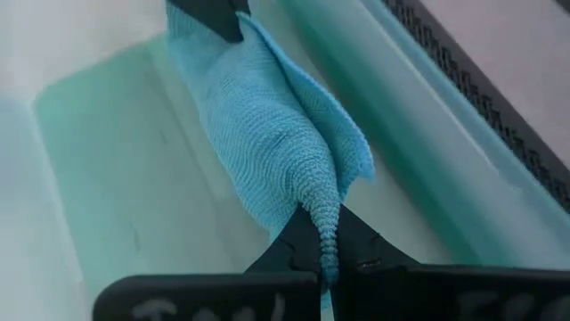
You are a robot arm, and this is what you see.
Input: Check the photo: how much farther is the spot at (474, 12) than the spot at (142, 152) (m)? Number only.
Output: 0.411
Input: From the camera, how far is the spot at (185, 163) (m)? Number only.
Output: 0.159
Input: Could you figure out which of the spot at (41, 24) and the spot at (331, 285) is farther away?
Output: spot at (41, 24)
